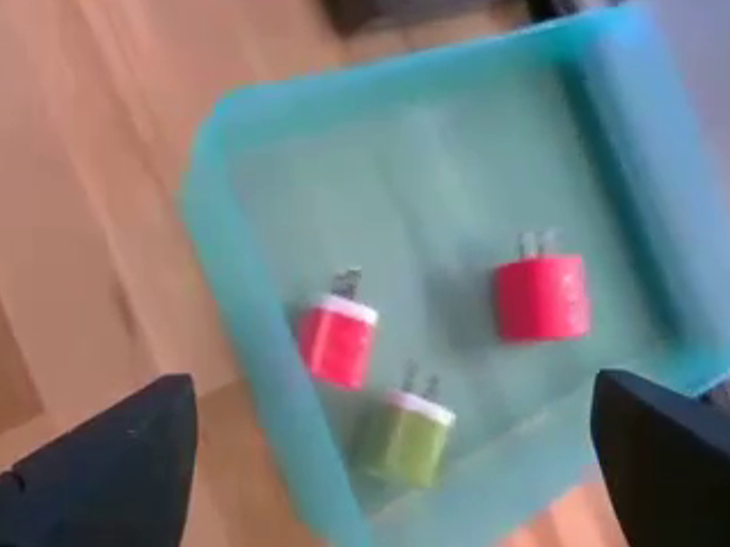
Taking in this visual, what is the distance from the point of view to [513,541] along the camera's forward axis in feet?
1.173

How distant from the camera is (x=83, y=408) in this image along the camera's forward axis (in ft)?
0.890

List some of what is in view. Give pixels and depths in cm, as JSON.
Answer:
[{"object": "green tray", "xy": [635, 90], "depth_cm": 39.0}]

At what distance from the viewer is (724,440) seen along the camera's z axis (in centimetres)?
8.2

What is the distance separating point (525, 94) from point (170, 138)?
20.0 cm

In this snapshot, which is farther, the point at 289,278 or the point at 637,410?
the point at 289,278

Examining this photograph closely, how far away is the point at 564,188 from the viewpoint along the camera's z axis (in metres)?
0.411

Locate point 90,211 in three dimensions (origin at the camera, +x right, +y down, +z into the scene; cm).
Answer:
(-10.7, -2.4, 28.5)

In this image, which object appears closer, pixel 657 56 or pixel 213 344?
pixel 213 344

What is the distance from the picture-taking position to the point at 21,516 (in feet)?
0.207

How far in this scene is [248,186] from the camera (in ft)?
1.052

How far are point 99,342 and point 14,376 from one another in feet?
0.105

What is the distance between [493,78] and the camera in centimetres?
38.6

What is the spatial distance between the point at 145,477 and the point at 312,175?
0.864 feet

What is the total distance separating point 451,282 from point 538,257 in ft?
0.141

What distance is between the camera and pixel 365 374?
33.3 centimetres

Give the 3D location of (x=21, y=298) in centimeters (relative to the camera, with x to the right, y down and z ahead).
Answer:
(-12.6, 0.9, 26.7)

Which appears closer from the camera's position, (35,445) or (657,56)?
(35,445)
